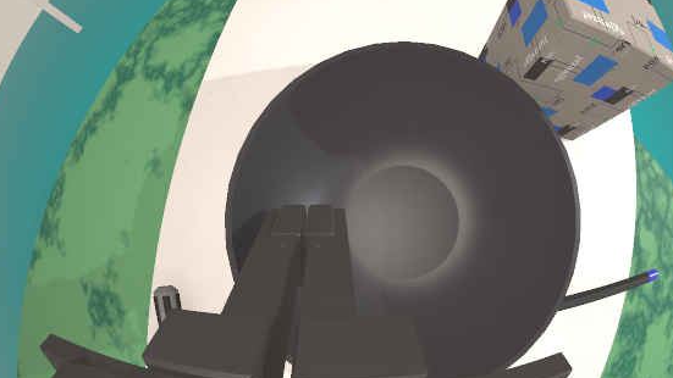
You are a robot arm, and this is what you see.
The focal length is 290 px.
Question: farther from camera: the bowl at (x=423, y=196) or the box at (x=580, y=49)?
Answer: bowl

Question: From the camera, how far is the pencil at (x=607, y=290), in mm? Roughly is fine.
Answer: 119

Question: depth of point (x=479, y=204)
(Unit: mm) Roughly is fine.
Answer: 141

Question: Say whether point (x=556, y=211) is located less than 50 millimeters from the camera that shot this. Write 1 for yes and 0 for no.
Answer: 0

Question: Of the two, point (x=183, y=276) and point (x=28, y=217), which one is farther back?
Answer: point (x=28, y=217)

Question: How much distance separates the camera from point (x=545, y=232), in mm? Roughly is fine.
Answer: 109

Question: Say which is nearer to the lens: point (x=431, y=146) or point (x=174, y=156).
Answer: point (x=431, y=146)

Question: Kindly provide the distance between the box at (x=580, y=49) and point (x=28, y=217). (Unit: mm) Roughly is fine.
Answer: 2426

